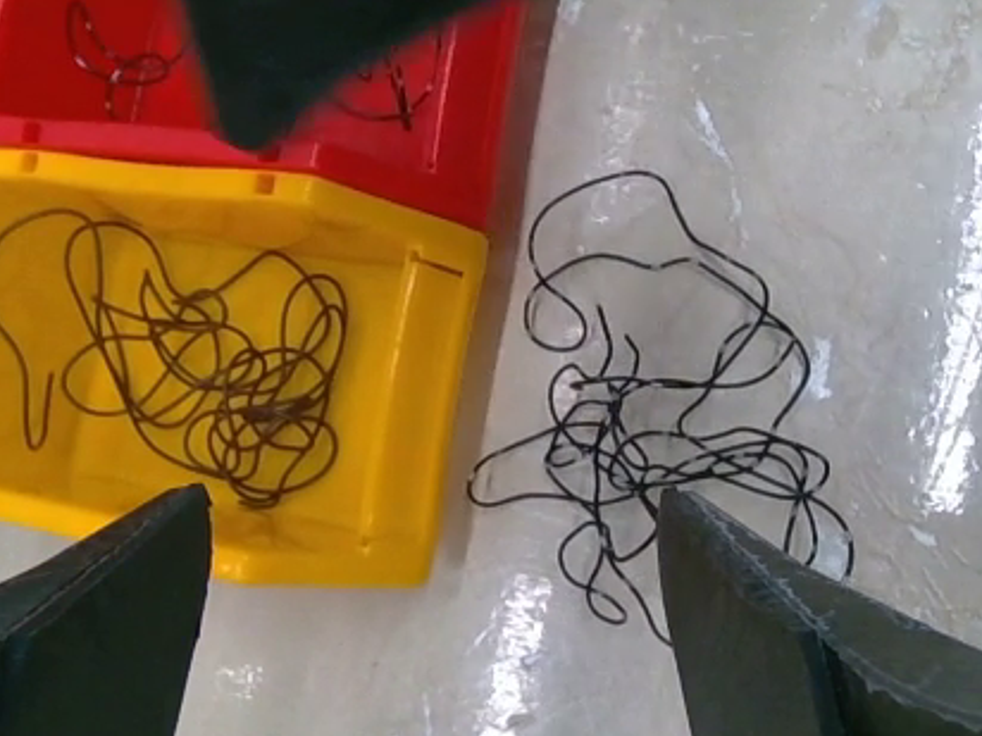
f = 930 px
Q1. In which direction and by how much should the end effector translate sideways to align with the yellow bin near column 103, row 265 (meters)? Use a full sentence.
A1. In the left-right direction, the yellow bin near column 103, row 265 is displaced from the claw by 0.138 m left.

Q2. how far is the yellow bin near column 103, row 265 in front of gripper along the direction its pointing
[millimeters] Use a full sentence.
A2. Looking down the gripper's axis, the fingertips are behind the yellow bin near column 103, row 265 by 188 mm.

